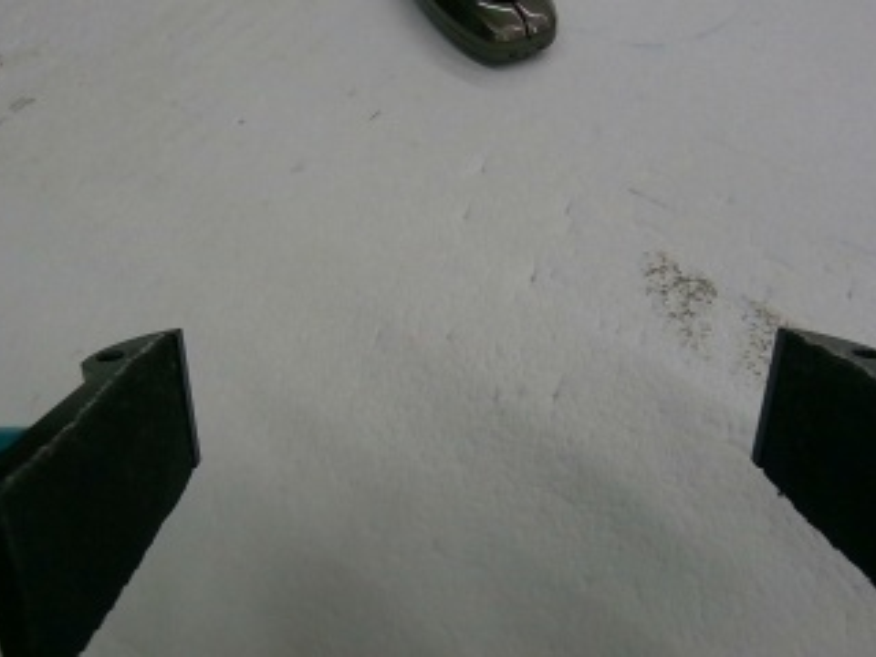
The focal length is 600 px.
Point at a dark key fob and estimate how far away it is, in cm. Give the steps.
Pixel: (502, 31)
Opposite edges: (444, 31), (554, 31)
Size in the image = 554 − 444 = 110 px
Real size ≈ 3.7 cm
Depth = focal length × real size / size in the image = 600 × 3.7 / 110 = 20.2 cm
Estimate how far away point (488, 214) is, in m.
0.17
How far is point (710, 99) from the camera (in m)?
0.19
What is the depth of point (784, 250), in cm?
15.4
